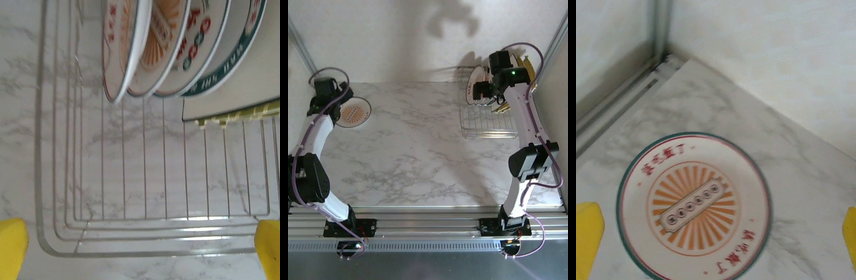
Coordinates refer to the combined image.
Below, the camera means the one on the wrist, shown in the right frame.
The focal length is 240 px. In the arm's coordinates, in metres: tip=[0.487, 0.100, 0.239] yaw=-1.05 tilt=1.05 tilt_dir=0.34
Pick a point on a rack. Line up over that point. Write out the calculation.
Rack: at (694, 208)
Spot straight below the gripper: (668, 254)
Error right in the image ≈ 0.028 m
Error up in the image ≈ 0.058 m
Image right, in the arm's axes = (cos(yaw), sin(yaw)) = (cos(-1.05), sin(-1.05)) = (0.498, -0.867)
Image up, in the arm's axes = (-sin(yaw), cos(yaw)) = (0.867, 0.498)
Move = error right * image right + error up * image up = 0.028 * (0.498, -0.867) + 0.058 * (0.867, 0.498) = (0.064, 0.005) m
New position = tip + move = (0.487, 0.100) + (0.064, 0.005) = (0.551, 0.105) m
Distance to move = sqrt(0.064^2 + 0.005^2) = 0.064 m
Lined up already (within 0.02 m)? 0.064 >= 0.02, so no
